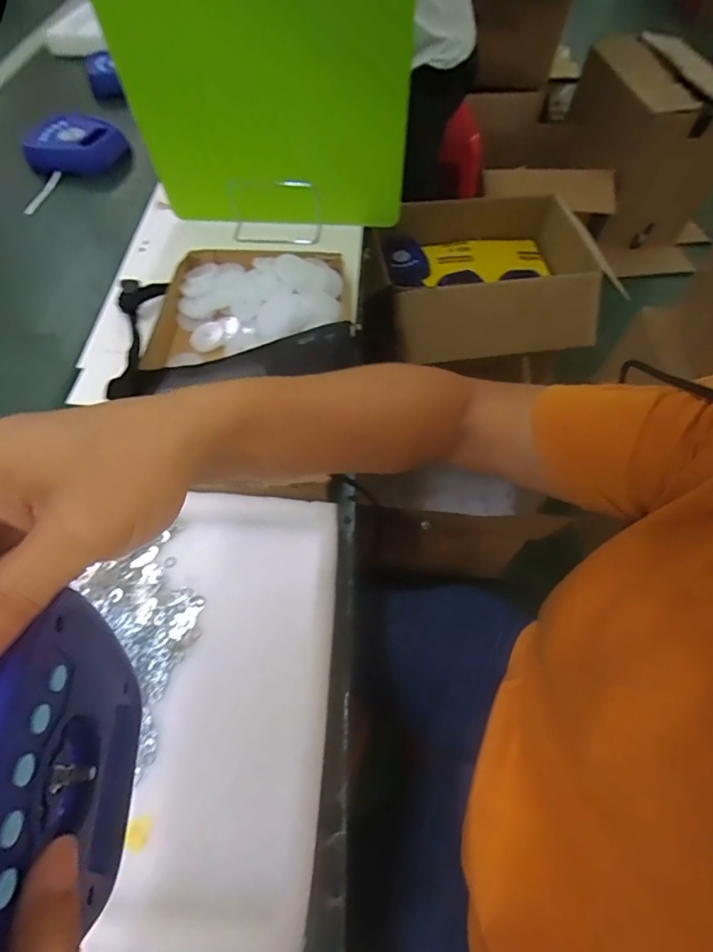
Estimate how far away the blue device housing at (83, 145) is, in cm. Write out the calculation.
Endpoints: (22, 143), (130, 147)
True span ≈ 22.0 cm
Span in the image = √((130 − 22)² + (147 − 143)²) = 108 px
Focal length ≈ 450 px
Depth = focal length × true span ÷ span in the image = 450 × 22.0 ÷ 108 = 91.7 cm
